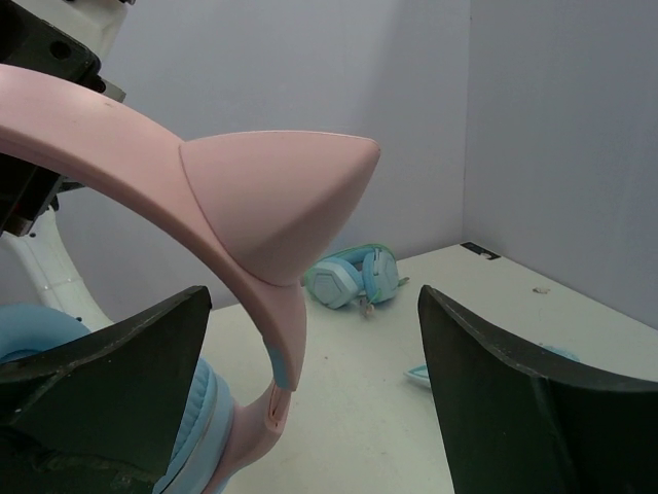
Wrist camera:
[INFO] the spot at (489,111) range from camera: 85.3 centimeters.
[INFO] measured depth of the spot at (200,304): 14.3 centimeters.
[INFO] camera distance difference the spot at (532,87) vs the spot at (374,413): 20.9 centimeters.
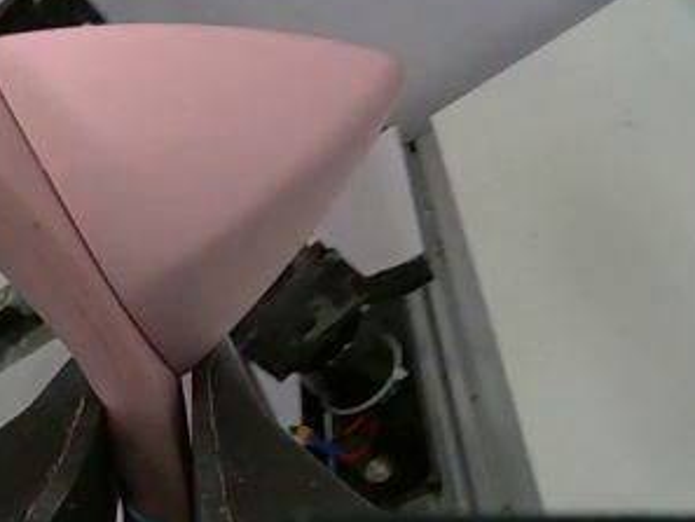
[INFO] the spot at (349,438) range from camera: 62.6 centimeters.
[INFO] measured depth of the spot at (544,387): 56.9 centimeters.
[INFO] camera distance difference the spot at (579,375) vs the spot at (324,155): 45.0 centimeters.
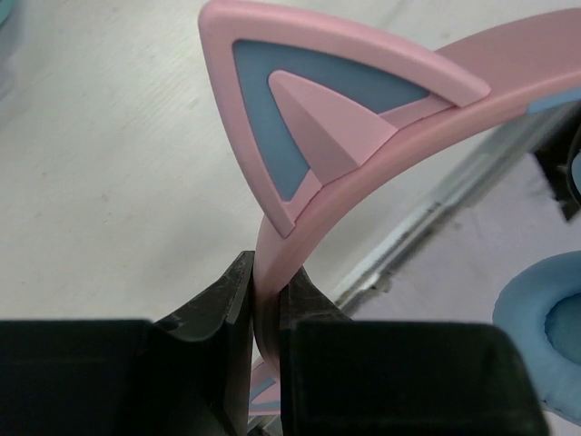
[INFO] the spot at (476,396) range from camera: 3.0 centimeters.
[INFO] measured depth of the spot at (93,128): 26.7 centimeters.
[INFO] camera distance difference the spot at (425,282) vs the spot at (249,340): 26.4 centimeters.
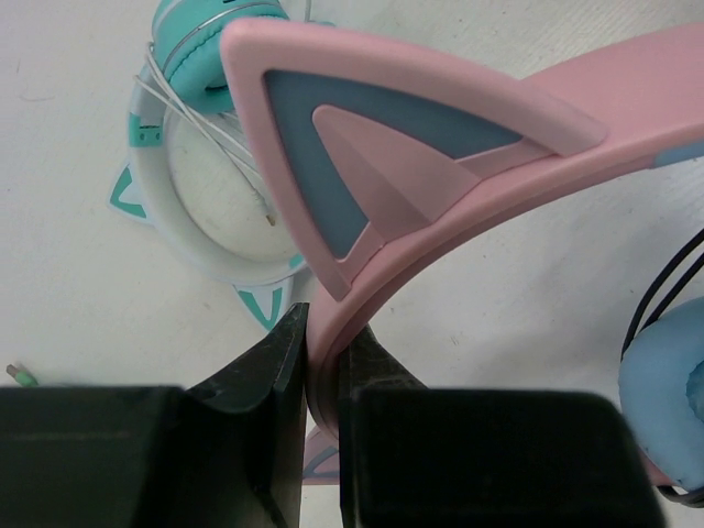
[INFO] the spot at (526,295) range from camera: 26.1 centimeters.
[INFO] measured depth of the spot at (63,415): 3.3 centimeters.
